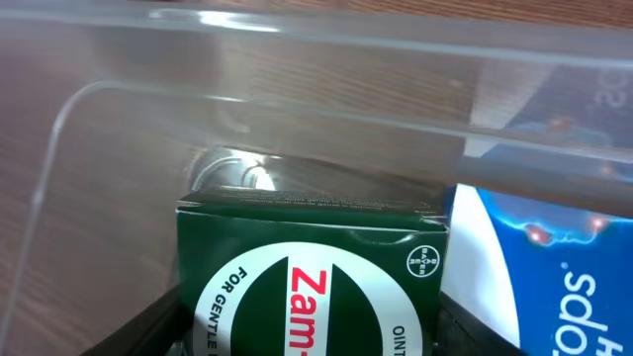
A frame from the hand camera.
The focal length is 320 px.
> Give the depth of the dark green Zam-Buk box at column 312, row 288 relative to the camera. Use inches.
2.8 in
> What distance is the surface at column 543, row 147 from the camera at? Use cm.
13.1 cm
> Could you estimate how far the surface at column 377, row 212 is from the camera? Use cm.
7.1 cm
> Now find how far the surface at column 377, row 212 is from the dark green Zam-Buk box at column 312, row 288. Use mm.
22 mm
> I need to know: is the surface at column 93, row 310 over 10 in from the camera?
no
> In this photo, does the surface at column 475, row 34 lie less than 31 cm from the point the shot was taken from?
yes
